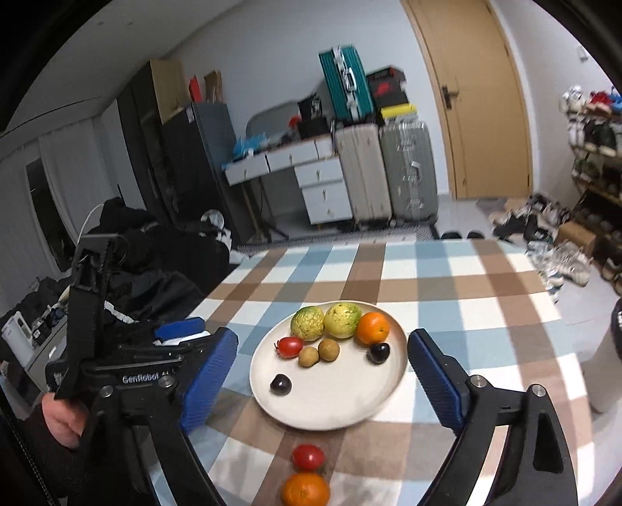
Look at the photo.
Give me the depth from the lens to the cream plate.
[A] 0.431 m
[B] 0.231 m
[B] 0.231 m
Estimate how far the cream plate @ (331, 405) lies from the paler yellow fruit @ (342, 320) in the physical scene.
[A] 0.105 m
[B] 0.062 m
[A] 0.105 m
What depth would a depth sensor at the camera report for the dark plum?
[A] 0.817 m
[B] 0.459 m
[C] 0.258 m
[C] 0.258 m
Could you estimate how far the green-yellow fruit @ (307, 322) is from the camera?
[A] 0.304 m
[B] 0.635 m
[A] 0.304 m
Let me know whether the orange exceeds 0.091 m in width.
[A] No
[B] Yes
[A] No
